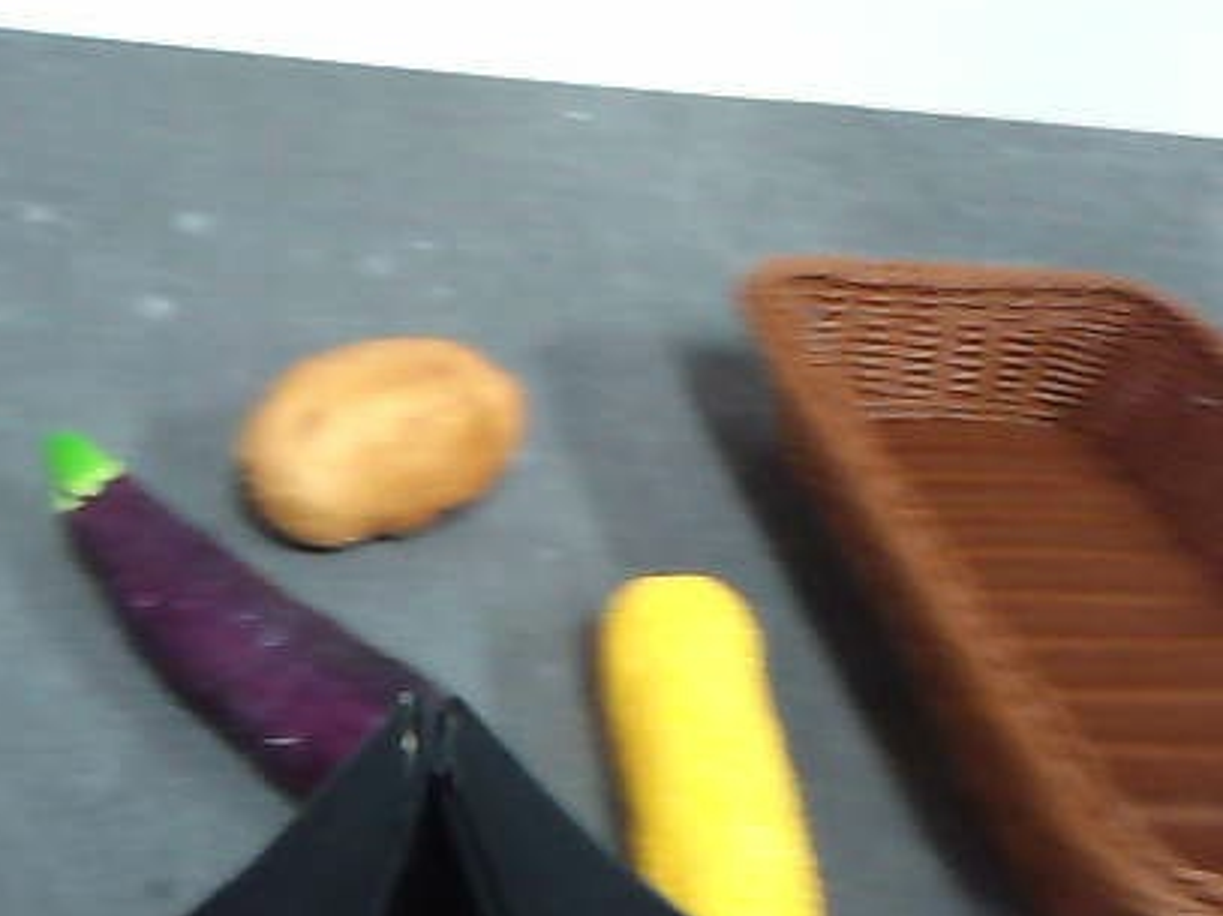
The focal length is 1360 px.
A ruler laid along the potato would read about 9.1 centimeters.
The potato is approximately 6.2 centimeters in width.
The vector from the dark purple eggplant located at (265, 668) to the wicker basket located at (1107, 533) has a length of 33.3 centimeters.
The wicker basket lies at roughly 50.4 centimeters from the camera.
